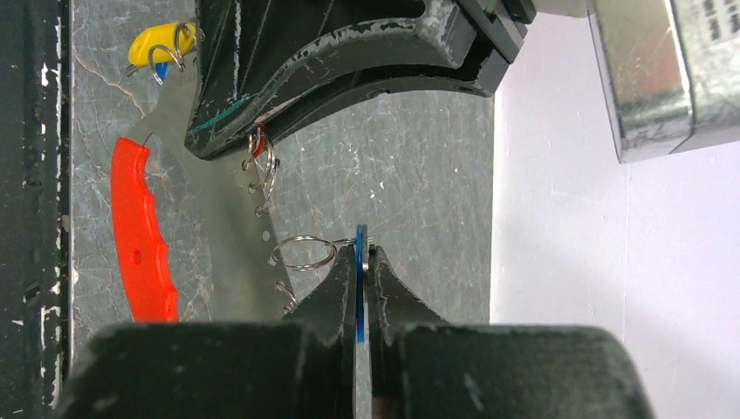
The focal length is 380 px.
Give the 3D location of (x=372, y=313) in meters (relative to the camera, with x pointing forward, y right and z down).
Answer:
(0.085, 0.001, 0.023)

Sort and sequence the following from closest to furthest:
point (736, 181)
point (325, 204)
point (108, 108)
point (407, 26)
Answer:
point (407, 26), point (108, 108), point (325, 204), point (736, 181)

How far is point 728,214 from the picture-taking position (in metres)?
0.567

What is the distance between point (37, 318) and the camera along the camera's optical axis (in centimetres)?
26.7

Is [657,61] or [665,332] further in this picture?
[665,332]

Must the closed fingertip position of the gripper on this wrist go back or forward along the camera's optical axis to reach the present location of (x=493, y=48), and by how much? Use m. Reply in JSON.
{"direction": "back", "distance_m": 0.041}

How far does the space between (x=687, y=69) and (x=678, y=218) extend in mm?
709

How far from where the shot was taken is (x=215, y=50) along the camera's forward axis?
141 millimetres

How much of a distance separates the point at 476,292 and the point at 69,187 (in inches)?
25.98

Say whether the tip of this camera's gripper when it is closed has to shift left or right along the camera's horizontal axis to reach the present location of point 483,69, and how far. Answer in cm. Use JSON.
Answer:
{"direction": "right", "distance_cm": 3.5}

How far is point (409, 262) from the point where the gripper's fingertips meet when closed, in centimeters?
44.2

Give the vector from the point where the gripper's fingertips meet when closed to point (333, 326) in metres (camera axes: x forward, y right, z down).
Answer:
(-0.075, -0.005, 0.006)

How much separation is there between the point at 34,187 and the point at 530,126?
2.516ft

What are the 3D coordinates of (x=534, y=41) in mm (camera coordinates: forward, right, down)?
(750, 333, -339)

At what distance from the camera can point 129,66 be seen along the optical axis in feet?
0.944

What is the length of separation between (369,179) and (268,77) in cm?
38.5

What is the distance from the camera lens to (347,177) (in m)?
0.483

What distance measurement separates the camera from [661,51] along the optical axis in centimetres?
6.1

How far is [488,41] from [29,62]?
31.5cm

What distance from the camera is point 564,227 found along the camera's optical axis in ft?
2.366

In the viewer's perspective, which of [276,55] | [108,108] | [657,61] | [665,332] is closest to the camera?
[657,61]

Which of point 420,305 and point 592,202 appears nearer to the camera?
point 420,305

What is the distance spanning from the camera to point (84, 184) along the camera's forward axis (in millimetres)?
285

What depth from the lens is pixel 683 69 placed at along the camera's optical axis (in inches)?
2.36

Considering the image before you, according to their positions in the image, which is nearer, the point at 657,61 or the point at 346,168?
the point at 657,61

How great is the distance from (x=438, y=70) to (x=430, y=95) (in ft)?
1.718

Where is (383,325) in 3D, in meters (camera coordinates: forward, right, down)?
(0.076, 0.003, 0.023)
